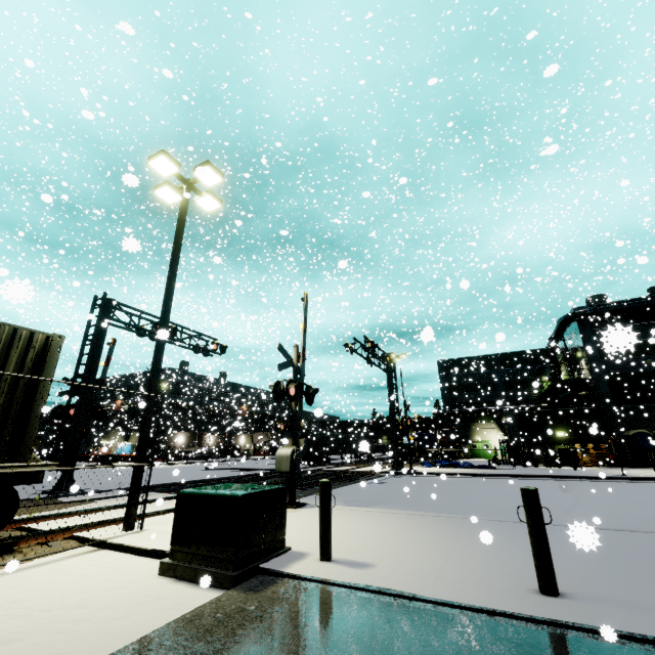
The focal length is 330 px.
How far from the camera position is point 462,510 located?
1072 cm

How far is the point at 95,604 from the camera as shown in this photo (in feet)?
13.6

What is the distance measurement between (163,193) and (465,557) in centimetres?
1254

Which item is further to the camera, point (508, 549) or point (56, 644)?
point (508, 549)

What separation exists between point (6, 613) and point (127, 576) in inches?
55.3

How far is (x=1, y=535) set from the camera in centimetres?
727

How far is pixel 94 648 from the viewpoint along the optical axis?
3.22 meters

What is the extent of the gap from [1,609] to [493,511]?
11.6 meters

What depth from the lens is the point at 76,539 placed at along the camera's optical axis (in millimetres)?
6895

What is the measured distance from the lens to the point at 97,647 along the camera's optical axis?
324 centimetres

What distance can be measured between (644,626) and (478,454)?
5027cm

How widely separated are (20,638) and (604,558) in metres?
7.84

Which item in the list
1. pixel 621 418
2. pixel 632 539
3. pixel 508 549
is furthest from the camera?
pixel 621 418

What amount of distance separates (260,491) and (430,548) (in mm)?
3193

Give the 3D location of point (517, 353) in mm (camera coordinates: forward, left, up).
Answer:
(49031, -28423, -3907)

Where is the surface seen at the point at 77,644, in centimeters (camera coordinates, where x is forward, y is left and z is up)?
(330, 252, -319)

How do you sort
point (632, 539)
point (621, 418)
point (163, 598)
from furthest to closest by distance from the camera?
point (621, 418)
point (632, 539)
point (163, 598)

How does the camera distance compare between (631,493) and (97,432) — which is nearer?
(631,493)

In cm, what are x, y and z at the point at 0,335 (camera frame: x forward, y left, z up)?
(643, 642, -15)

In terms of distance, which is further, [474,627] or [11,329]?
[11,329]

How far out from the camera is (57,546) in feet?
21.4

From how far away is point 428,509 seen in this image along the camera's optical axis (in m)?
10.9

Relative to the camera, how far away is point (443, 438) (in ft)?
140
